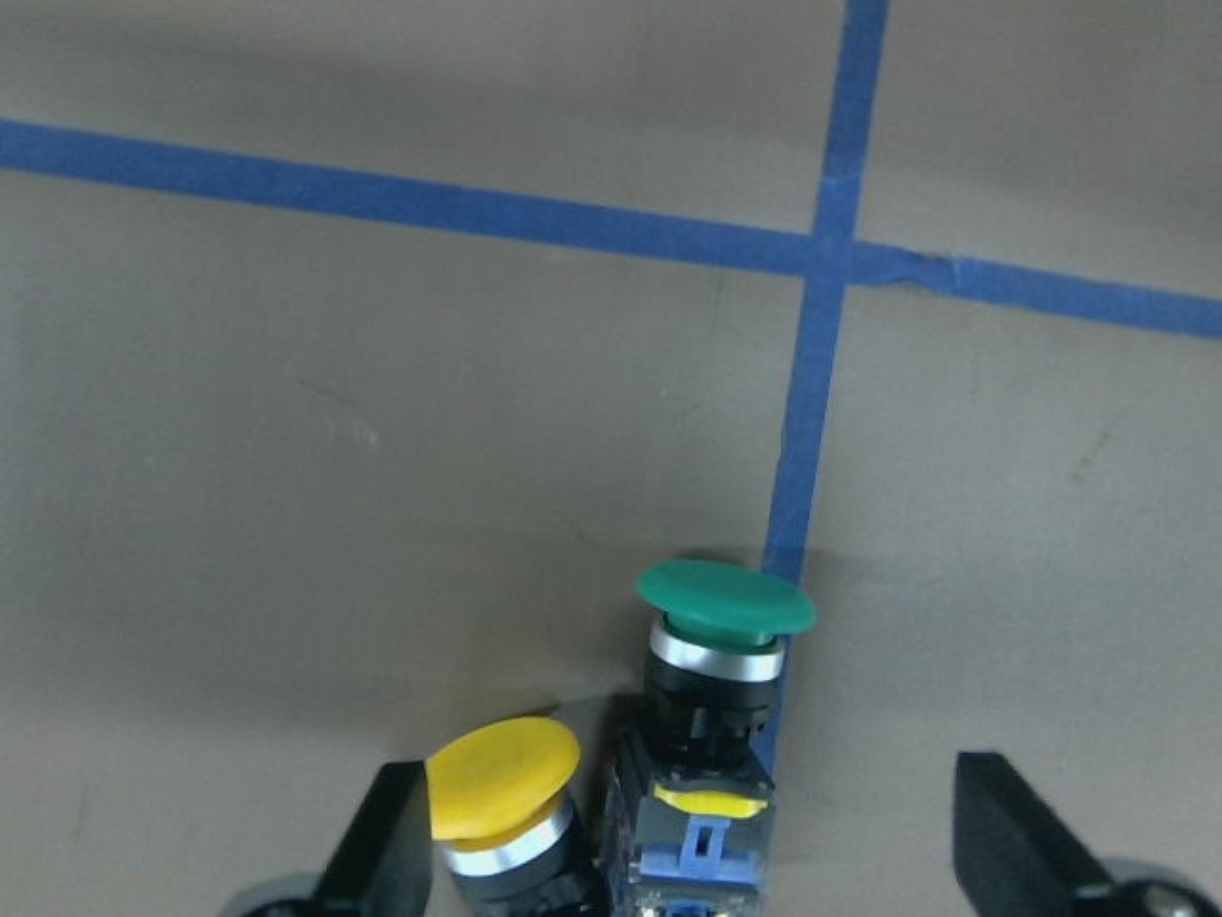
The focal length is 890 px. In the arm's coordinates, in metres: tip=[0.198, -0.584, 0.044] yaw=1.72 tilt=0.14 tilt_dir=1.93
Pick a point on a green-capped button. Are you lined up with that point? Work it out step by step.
Green-capped button: pixel (722, 606)
Where the gripper would land: (663, 734)
Gap right in the image ~ 0.013 m
Gap up in the image ~ 0.026 m
Image right, in the arm's axes = (cos(yaw), sin(yaw)) = (cos(1.72), sin(1.72)) = (-0.149, 0.989)
Image up, in the arm's axes = (-sin(yaw), cos(yaw)) = (-0.989, -0.149)
Move = gap right * image right + gap up * image up = 0.013 * (-0.149, 0.989) + 0.026 * (-0.989, -0.149) = (-0.028, 0.009) m
Goal = tip + move = (0.198, -0.584) + (-0.028, 0.009) = (0.170, -0.575) m
Length of the move = sqrt((-0.028)**2 + 0.009**2) = 0.029 m
Lined up (within 0.02 m)? 0.029 >= 0.02, so no
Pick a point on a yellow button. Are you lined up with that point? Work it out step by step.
Yellow button: pixel (503, 772)
Where the gripper would land: (663, 734)
Gap right in the image ~ -0.032 m
Gap up in the image ~ -0.007 m
Image right, in the arm's axes = (cos(yaw), sin(yaw)) = (cos(1.72), sin(1.72)) = (-0.149, 0.989)
Image up, in the arm's axes = (-sin(yaw), cos(yaw)) = (-0.989, -0.149)
Move = gap right * image right + gap up * image up = -0.032 * (-0.149, 0.989) + (-0.007) * (-0.989, -0.149) = (0.012, -0.031) m
Goal = tip + move = (0.198, -0.584) + (0.012, -0.031) = (0.210, -0.615) m
Length of the move = sqrt(0.012**2 + (-0.031)**2) = 0.033 m
Lined up (within 0.02 m)? 0.033 >= 0.02, so no
